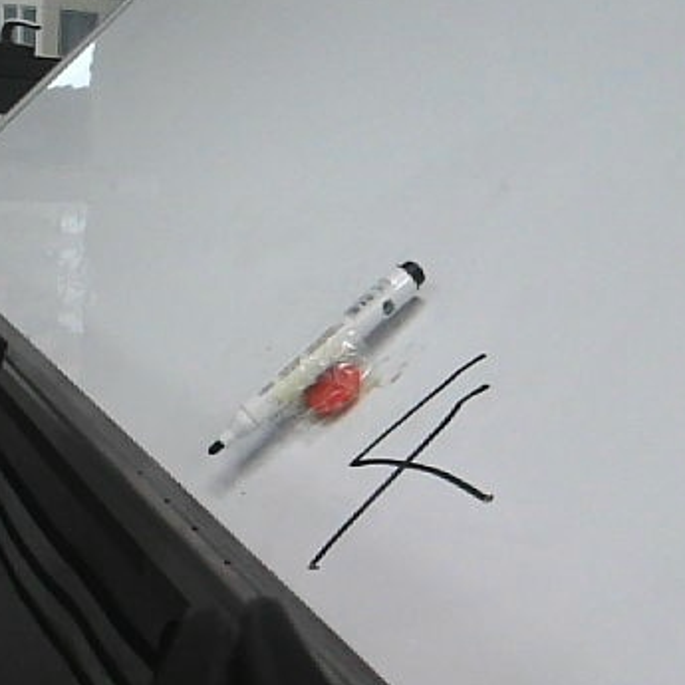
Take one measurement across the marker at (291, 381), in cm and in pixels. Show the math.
Actual span ≈ 13.2 cm
Edges: (212, 453), (420, 266)
Span in the image = √((420 - 212)² + (453 - 266)²) = 280 px
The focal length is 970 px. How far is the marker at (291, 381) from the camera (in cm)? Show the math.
Distance from the camera = focal length × actual span / span in the image = 970 × 13.2 / 280 = 45.7 cm
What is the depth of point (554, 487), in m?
0.36
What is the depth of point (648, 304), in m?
0.39
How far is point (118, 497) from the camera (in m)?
0.51
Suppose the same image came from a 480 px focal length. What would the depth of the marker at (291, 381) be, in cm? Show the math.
Distance from the camera = focal length × actual span / span in the image = 480 × 13.2 / 280 = 22.6 cm
